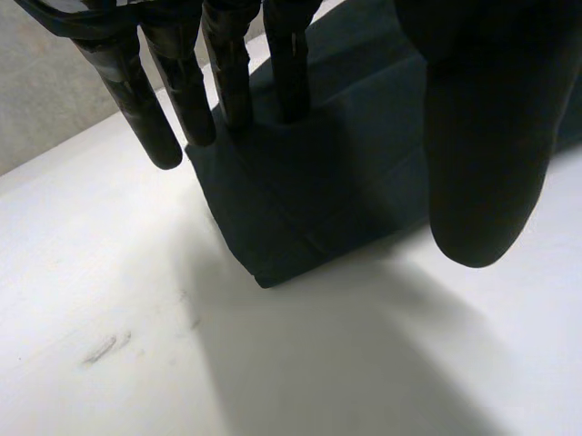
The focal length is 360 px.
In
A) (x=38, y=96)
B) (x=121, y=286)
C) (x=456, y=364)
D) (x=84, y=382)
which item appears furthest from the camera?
(x=38, y=96)

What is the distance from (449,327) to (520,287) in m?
0.038

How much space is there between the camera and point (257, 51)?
1.977 feet

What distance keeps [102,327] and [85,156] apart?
0.372 meters

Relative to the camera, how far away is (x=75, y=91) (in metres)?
0.601

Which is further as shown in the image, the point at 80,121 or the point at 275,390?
the point at 80,121

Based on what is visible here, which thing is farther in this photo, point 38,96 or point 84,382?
point 38,96

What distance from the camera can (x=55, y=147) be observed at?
61.5 centimetres

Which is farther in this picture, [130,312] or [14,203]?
[14,203]

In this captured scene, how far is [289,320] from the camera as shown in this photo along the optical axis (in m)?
0.182

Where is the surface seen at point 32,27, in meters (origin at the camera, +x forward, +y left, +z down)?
(0.543, 0.398, -0.297)

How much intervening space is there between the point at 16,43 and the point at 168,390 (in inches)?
24.67

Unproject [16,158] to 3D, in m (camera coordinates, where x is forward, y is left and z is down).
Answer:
(0.609, 0.474, -0.108)

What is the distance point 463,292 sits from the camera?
0.165 meters

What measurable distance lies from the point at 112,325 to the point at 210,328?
7.3cm

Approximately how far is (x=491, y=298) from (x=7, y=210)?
0.551 metres

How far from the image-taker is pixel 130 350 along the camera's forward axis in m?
0.202

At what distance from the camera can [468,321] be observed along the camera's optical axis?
0.508 ft

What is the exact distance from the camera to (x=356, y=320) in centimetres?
17.1

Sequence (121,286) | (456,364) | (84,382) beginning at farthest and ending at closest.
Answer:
1. (121,286)
2. (84,382)
3. (456,364)

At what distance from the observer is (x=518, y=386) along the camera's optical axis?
132 millimetres

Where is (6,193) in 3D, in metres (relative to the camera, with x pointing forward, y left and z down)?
(0.517, 0.417, -0.040)

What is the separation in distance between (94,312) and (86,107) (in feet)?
1.689
